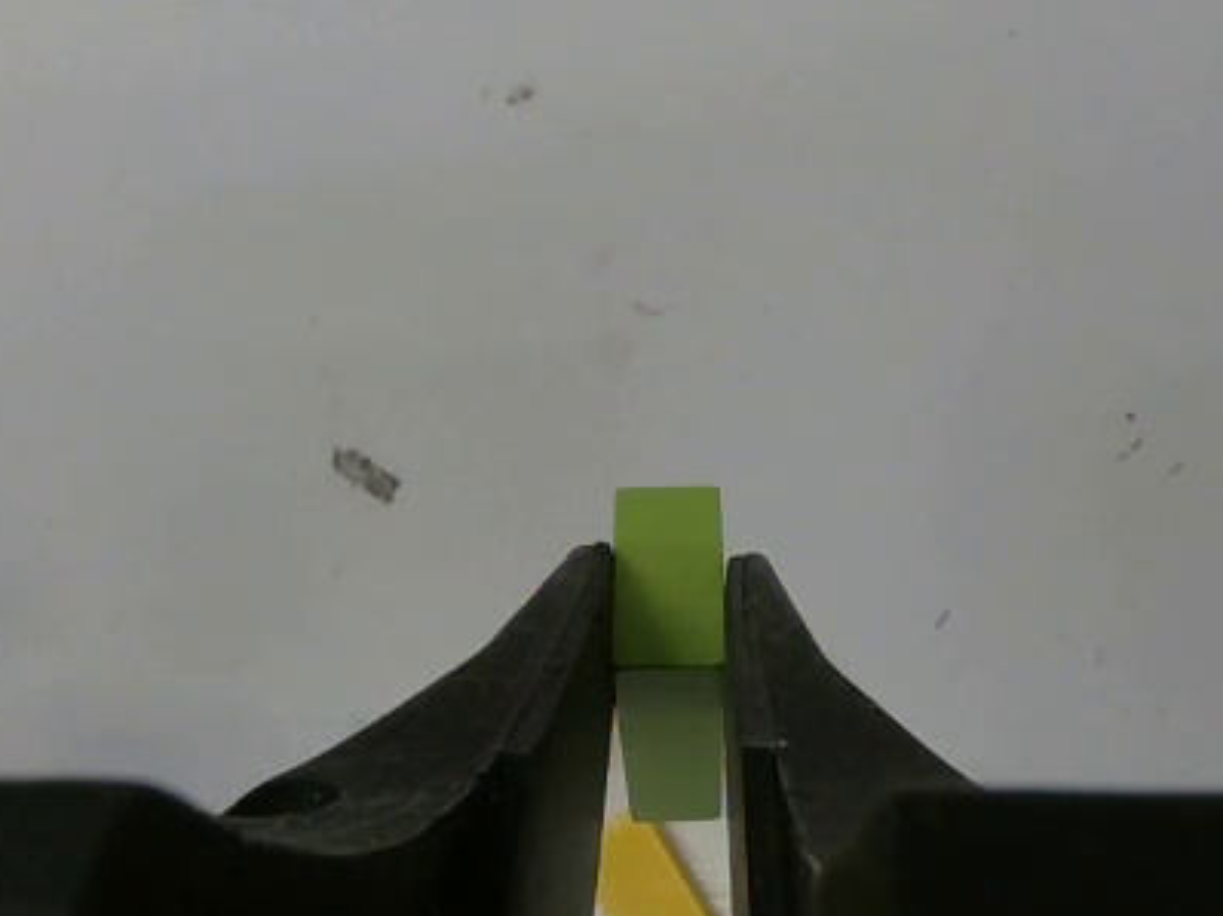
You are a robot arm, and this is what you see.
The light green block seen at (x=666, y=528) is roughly 1.2 centimetres across.
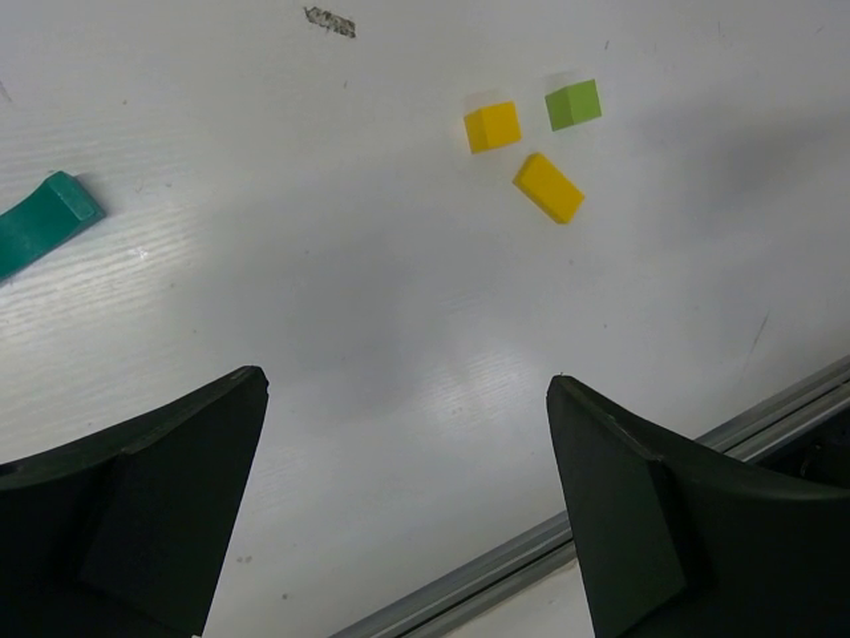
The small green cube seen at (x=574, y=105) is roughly 3.4 centimetres across.
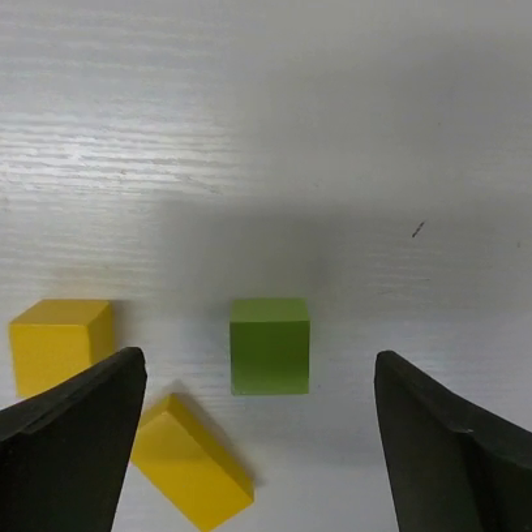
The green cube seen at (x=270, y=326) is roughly 2.4 centimetres across.
